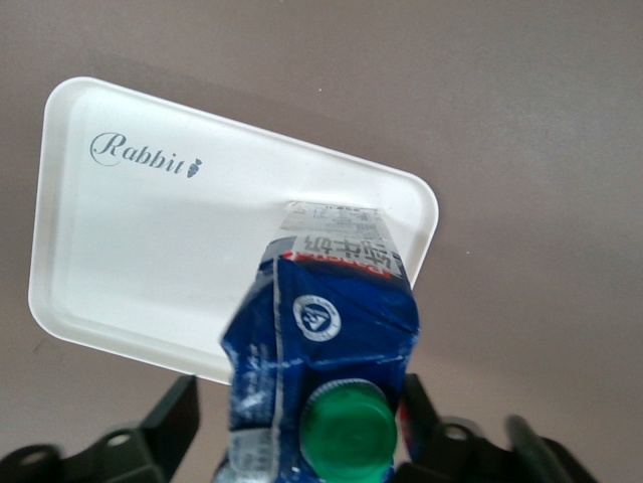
Of the spot at 391,317 and the spot at 564,117, the shallower in depth is the spot at 391,317.
Of the spot at 572,367 and the spot at 411,143, the one sitting further away is the spot at 572,367.
Seen from the camera, the spot at 541,117 lies at a depth of 0.29 meters.
